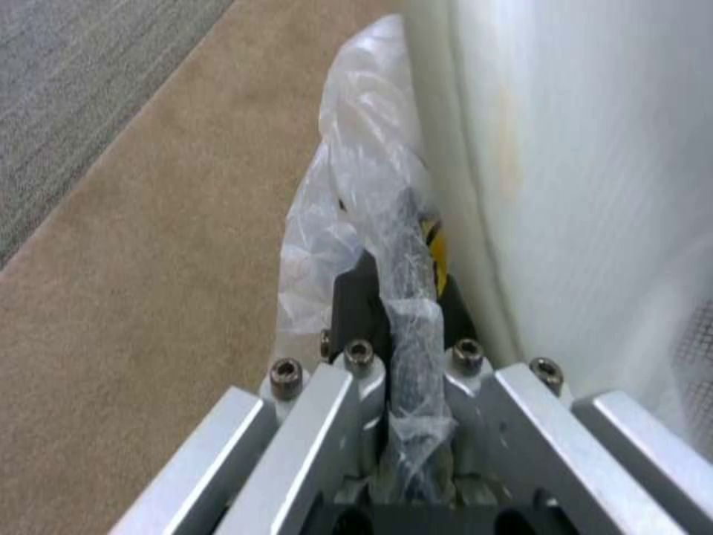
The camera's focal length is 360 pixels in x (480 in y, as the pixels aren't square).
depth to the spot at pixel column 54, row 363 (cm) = 39.2
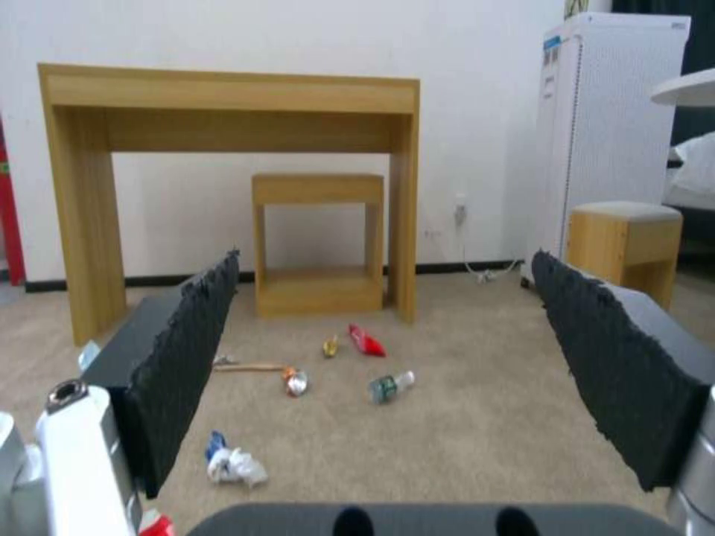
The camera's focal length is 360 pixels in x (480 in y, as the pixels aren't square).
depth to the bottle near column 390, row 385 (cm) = 106.5
